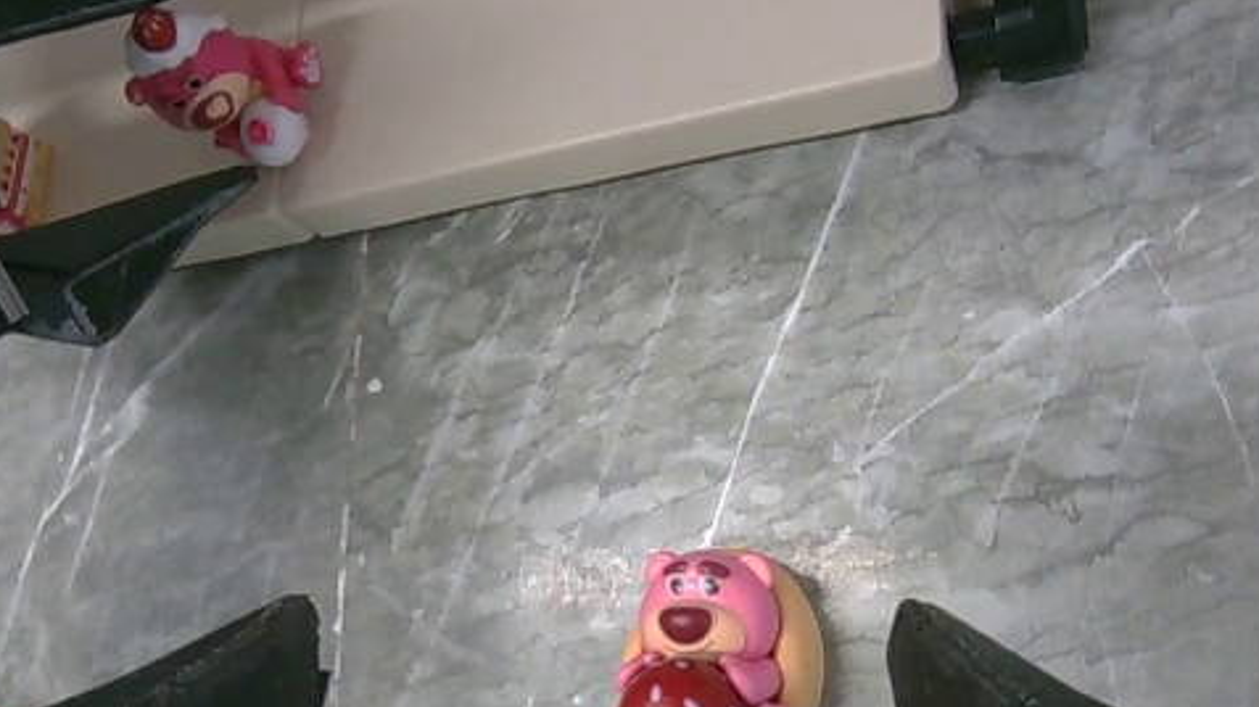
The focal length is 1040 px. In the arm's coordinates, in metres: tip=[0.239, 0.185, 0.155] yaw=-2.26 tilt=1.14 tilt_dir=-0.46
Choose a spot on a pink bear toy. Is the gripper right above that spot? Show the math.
Pink bear toy: pixel (225, 83)
Spot straight below the gripper: (870, 670)
Offset right in the picture ≈ -0.183 m
Offset up in the picture ≈ 0.190 m
Picture right, in the arm's axes = (cos(yaw), sin(yaw)) = (cos(-2.26), sin(-2.26)) = (-0.636, -0.772)
Picture up, in the arm's axes = (-sin(yaw), cos(yaw)) = (0.772, -0.636)
Move = offset right * picture right + offset up * picture up = -0.183 * (-0.636, -0.772) + 0.190 * (0.772, -0.636) = (0.263, 0.020) m
Goal = tip + move = (0.239, 0.185) + (0.263, 0.020) = (0.502, 0.205) m
Length of the move = sqrt(0.263^2 + 0.020^2) = 0.264 m
Lined up (within 0.02 m)? 0.264 >= 0.02, so no
